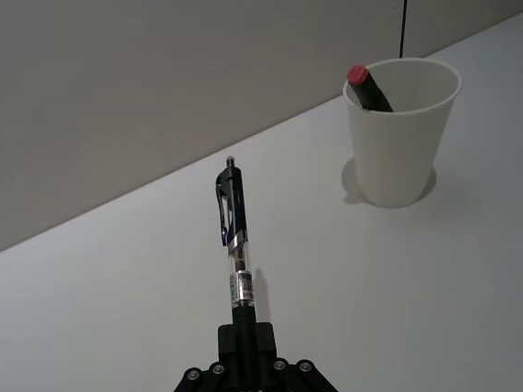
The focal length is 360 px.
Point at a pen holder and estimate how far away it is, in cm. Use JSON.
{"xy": [396, 144], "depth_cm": 27.8}
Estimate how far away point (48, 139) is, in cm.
38.5
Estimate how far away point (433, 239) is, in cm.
31.5
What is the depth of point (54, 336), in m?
0.315
